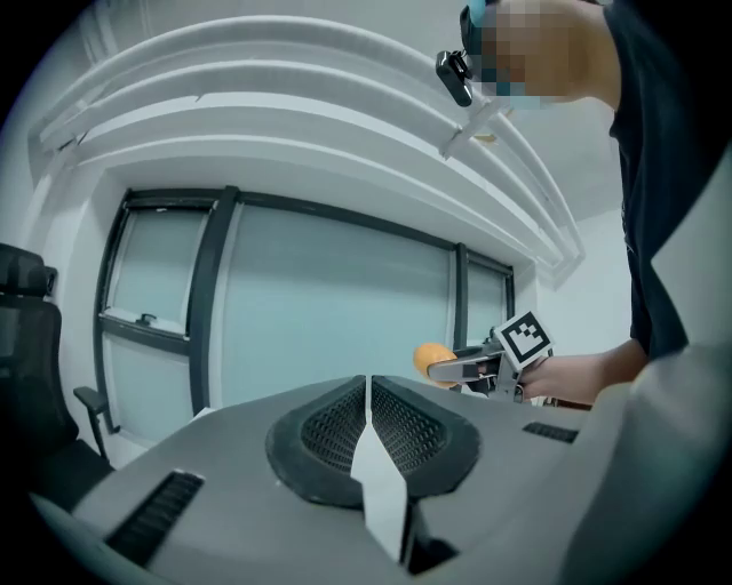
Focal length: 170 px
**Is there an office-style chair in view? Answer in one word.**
Yes

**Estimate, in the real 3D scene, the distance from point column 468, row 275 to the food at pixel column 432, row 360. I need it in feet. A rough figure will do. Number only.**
5

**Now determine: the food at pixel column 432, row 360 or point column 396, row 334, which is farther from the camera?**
point column 396, row 334

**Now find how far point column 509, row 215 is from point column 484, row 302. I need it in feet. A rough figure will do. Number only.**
3

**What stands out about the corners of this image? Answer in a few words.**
They are dark, from a fisheye lens.

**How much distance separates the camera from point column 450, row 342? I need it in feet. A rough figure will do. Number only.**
4

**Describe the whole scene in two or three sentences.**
A wide-angle view looks past a pair of dark, textured gripper fingers over a grey surface in a white room. On the right, a person in a dark top with a blurred face holds a gripper device with a black-and-white square marker, and a rounded orange object is at its tip. Behind are frosted windows with dark frames, white pipes overhead and a black chair on the left.

